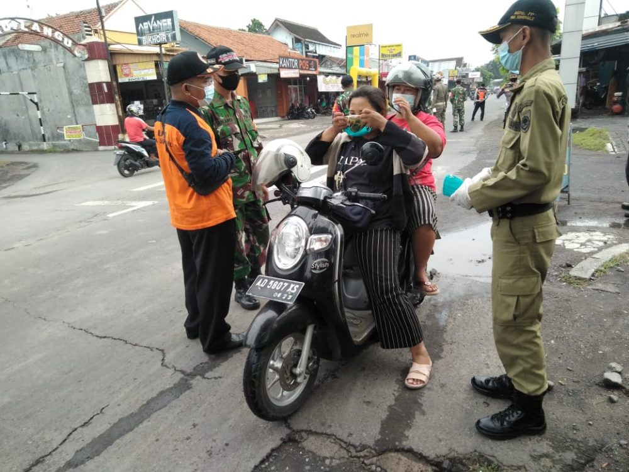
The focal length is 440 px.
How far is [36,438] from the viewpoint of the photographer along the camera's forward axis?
2.32m

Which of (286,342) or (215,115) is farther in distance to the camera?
(215,115)

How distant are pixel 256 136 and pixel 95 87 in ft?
51.1

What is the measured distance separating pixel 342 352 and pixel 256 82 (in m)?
28.5

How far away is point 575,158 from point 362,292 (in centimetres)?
877

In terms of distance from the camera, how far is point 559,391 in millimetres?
2406

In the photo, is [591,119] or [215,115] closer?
[215,115]

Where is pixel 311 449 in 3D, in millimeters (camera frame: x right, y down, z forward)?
(-17, 1033, 2117)

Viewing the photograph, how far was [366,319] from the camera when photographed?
2625mm

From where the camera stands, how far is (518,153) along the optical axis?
196 centimetres

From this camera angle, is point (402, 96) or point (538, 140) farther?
point (402, 96)

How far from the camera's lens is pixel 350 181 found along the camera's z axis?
2.61m

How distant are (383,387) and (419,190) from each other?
4.52 feet

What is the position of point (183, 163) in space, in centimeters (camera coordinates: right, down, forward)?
(-79, -43, 264)

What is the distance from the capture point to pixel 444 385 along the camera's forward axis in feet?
8.33

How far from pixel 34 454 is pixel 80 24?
19616mm

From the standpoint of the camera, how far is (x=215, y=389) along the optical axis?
2.63 metres

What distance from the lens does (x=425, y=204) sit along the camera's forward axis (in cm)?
305

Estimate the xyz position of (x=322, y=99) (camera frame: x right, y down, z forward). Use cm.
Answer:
(63, -1017, 3256)

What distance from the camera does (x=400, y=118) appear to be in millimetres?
2848

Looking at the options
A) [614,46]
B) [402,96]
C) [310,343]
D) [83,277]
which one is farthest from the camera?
[614,46]

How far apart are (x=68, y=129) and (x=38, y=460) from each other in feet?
56.1

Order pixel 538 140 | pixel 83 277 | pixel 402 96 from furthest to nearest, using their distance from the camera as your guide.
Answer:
pixel 83 277
pixel 402 96
pixel 538 140
